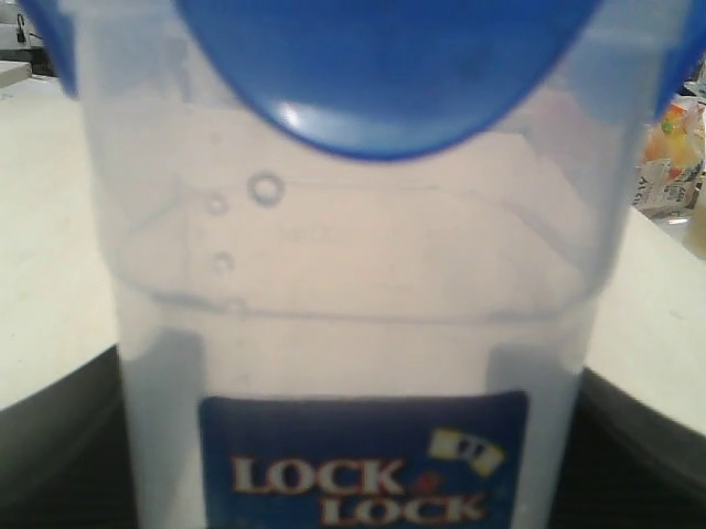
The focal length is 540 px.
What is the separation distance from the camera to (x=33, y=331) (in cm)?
24.5

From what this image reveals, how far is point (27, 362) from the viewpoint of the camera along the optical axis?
22.7 cm

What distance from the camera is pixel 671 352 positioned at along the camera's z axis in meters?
0.288

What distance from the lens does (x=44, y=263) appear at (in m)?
0.296

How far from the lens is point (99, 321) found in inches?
10.03

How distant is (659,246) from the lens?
41.0cm

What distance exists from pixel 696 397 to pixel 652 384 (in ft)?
0.062

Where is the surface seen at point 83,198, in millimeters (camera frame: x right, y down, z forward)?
(-184, -28, 378)

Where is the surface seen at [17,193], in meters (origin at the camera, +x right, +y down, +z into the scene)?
(-0.229, -0.032, 0.377)

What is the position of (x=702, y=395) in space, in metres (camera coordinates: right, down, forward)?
(0.164, 0.073, 0.256)

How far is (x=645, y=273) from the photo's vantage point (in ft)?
1.203

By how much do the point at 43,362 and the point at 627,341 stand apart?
0.924 feet

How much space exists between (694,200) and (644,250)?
1.820 feet

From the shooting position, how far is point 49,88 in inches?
26.01

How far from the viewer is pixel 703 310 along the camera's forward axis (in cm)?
33.2
